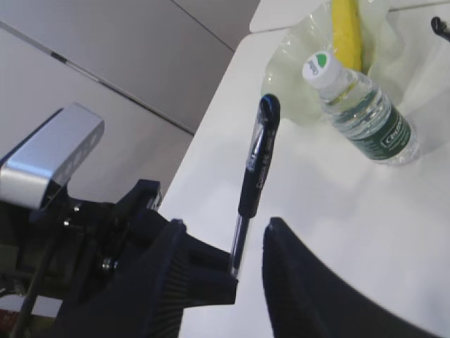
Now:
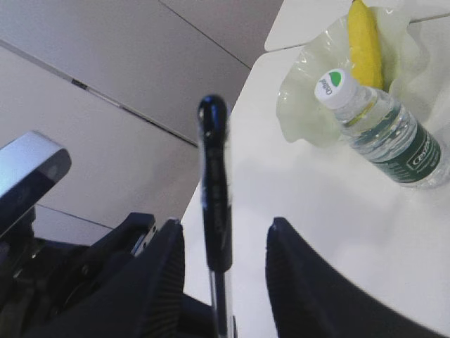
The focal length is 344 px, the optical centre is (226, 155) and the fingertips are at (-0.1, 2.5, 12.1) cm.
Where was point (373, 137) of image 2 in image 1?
[352, 116]
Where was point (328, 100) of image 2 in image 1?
[314, 80]
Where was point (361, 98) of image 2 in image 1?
[343, 80]
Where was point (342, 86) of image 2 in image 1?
[327, 68]
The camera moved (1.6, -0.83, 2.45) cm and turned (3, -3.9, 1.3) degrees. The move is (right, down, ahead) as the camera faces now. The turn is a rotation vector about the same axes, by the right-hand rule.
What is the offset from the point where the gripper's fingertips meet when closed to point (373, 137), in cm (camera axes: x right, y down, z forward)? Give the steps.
In image 1: (352, 116)
Lens distortion: small
With the camera's turn undone = (352, 116) rotated by (-3, 3.9, -1.3) degrees = (378, 130)
Shift in y = 130 - 137 = -7 px, too small to triangulate
Depth by eye ~ 32.0 cm
Right of the camera = (x - centre x) * depth / focal length = (373 - 226) * 32.0 / 344 = 13.7 cm
Down from the camera = (y - centre y) * depth / focal length = (137 - 155) * 32.0 / 344 = -1.7 cm
From the fingertips = (right, down, depth) - fingertips = (13.7, -1.7, 32.0) - (-0.1, 2.5, 12.1) = (13.8, -4.2, 19.9) cm
Between the fingers? no
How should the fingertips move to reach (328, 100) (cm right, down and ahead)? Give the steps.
In image 1: (314, 80)
Lens distortion: small
With the camera's turn undone = (314, 80) rotated by (-3, 3.9, -1.3) degrees = (337, 95)
Shift in x = 337 - 328 = 9 px, too small to triangulate
Depth by eye ~ 30.0 cm
Right of the camera = (x - centre x) * depth / focal length = (328 - 226) * 30.0 / 344 = 8.9 cm
Down from the camera = (y - centre y) * depth / focal length = (100 - 155) * 30.0 / 344 = -4.8 cm
From the fingertips = (right, down, depth) - fingertips = (8.9, -4.8, 30.0) - (-0.1, 2.5, 12.1) = (9.0, -7.3, 17.9) cm
Between the fingers? no
